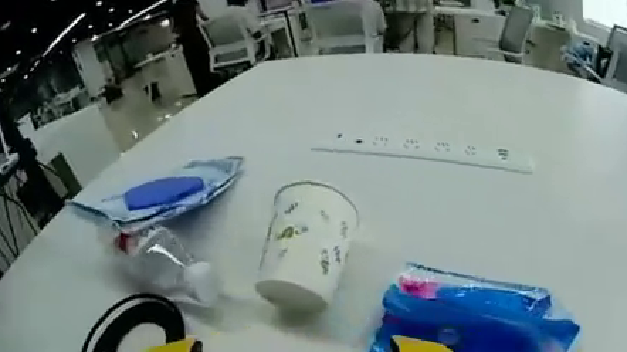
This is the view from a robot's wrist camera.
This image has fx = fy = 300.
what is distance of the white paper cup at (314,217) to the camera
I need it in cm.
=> Close to 21.0 centimeters.
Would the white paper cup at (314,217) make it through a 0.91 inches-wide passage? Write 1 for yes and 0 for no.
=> 0
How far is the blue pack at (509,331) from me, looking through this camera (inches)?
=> Its depth is about 5.3 inches.
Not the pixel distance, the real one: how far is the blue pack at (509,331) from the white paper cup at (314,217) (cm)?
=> About 15.3 centimeters apart.
